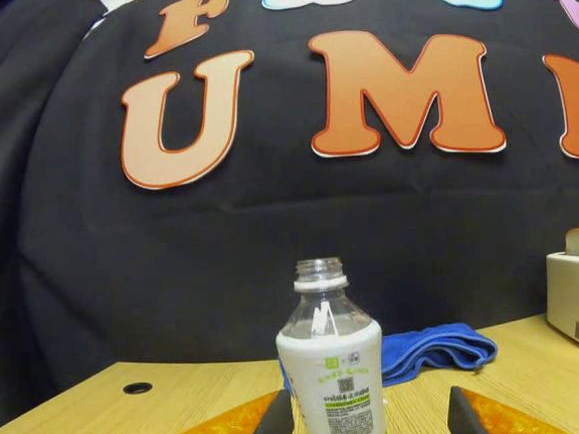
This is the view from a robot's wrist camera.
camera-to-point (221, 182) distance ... 0.535 m
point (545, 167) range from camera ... 0.471 m
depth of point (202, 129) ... 0.548 m
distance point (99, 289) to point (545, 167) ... 0.928 m
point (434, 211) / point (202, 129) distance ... 0.440 m
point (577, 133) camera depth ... 0.462 m
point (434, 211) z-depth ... 0.506 m
